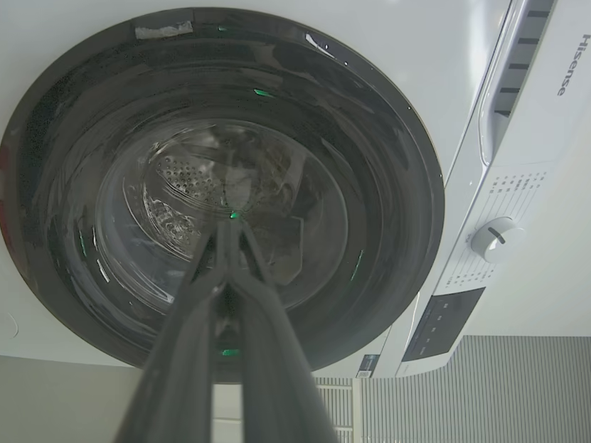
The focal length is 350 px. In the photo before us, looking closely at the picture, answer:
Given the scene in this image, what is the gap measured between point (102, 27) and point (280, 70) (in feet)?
0.542

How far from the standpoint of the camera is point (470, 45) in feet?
1.095

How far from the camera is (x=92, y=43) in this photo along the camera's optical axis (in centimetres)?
26.3

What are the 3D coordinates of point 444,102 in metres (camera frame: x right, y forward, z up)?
(0.143, 0.365, 0.118)

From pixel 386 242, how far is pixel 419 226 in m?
0.039

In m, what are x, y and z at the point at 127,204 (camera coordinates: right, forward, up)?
(-0.213, 0.417, 0.022)

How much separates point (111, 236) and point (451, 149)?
414 mm

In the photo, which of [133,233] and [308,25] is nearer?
[308,25]

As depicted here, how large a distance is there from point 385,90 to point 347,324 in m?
0.297

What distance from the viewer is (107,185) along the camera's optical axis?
37.6 centimetres

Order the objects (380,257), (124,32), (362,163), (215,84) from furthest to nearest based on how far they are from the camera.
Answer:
(380,257) → (362,163) → (215,84) → (124,32)

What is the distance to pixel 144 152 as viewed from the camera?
368 millimetres

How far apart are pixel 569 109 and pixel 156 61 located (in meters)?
0.413

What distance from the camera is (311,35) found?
0.286m

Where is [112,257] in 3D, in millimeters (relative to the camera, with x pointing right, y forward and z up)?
(-242, 434, -49)

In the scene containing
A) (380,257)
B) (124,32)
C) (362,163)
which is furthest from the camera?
(380,257)

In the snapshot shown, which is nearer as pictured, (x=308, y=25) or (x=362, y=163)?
(x=308, y=25)

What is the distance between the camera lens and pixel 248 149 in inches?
15.28

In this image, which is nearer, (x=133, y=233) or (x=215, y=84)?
(x=215, y=84)

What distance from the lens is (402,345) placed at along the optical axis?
614mm

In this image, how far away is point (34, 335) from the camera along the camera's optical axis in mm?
533

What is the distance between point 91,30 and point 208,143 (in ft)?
0.513

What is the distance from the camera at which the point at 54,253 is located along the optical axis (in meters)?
0.391
